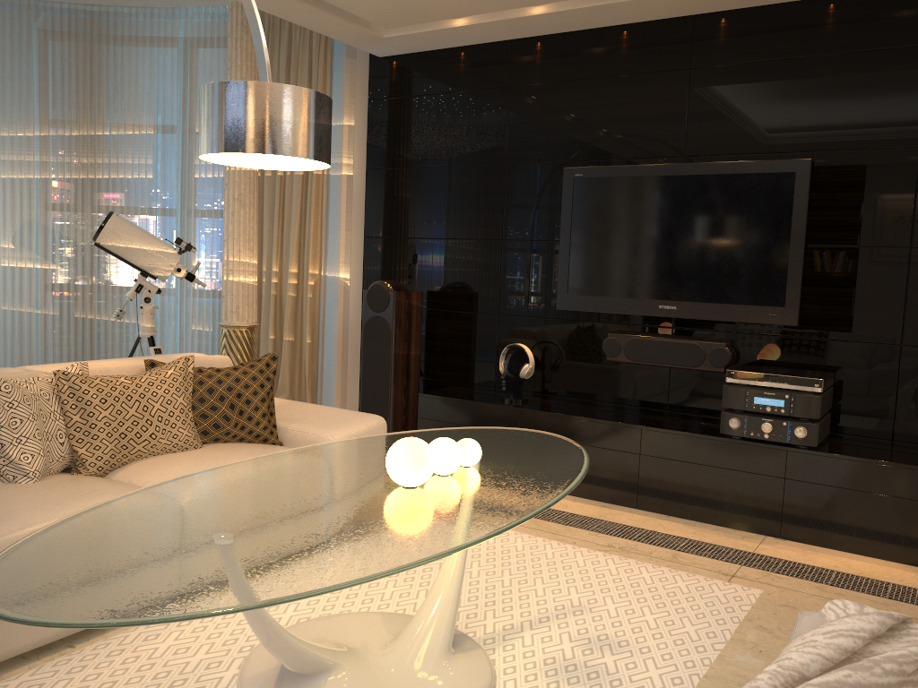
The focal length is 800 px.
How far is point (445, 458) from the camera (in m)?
2.383
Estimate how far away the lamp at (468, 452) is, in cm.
255.8
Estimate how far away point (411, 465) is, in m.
2.223
